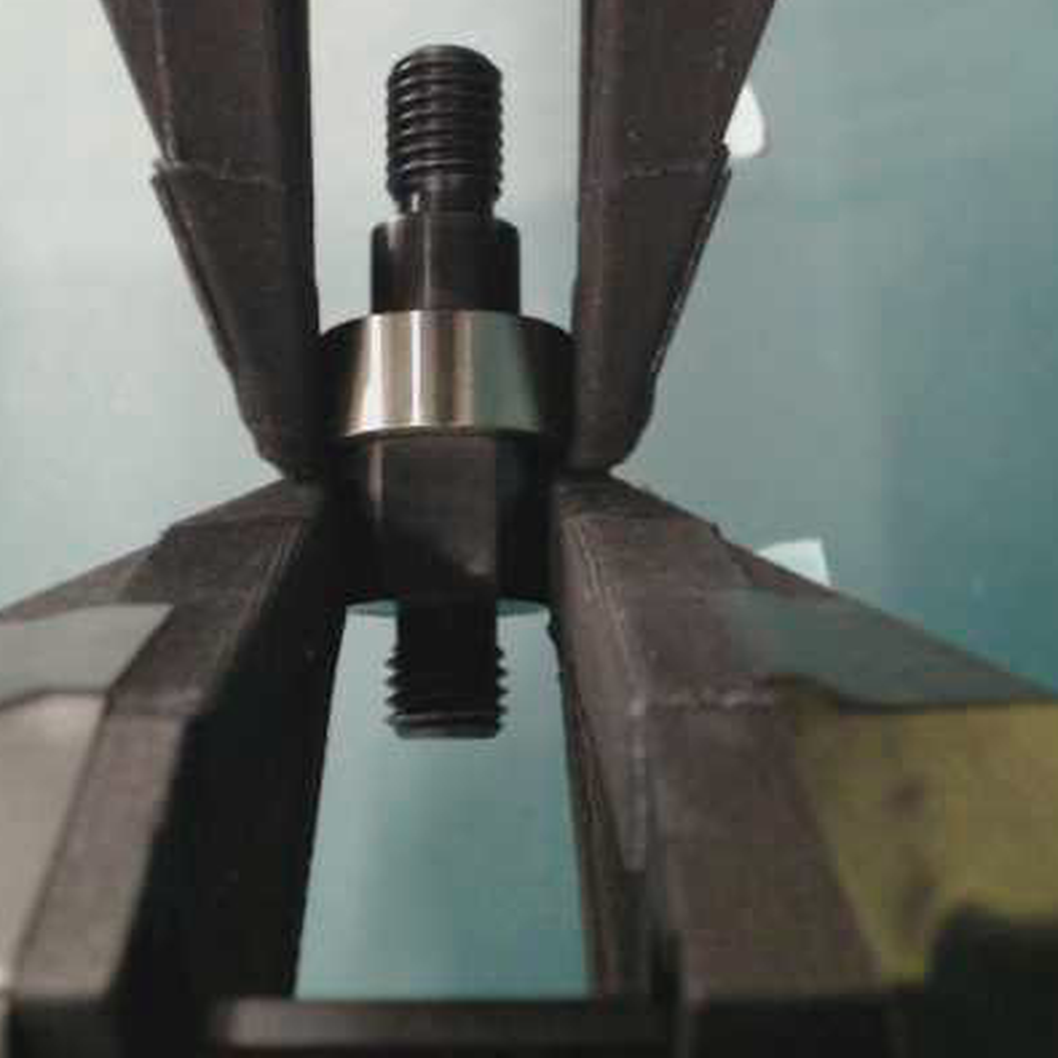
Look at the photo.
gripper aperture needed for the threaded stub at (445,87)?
11 millimeters.

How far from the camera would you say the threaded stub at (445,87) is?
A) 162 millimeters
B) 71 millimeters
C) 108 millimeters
A

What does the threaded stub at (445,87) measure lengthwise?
15 millimeters.

